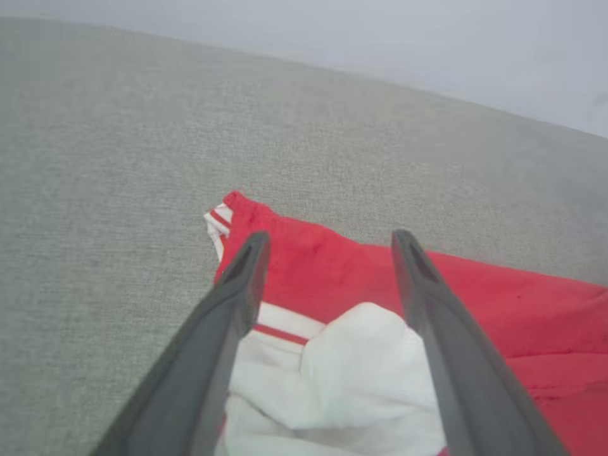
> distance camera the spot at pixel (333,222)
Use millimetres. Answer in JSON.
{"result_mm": 230}
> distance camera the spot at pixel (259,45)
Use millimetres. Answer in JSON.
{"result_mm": 549}
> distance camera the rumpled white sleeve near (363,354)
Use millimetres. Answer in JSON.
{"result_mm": 160}
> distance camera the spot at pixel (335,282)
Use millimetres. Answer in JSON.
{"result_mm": 196}
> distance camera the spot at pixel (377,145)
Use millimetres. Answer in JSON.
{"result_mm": 299}
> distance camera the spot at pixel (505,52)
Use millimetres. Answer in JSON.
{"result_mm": 549}
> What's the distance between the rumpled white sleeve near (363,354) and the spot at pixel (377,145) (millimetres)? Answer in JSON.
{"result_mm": 206}
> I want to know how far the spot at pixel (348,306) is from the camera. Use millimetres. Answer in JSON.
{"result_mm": 190}
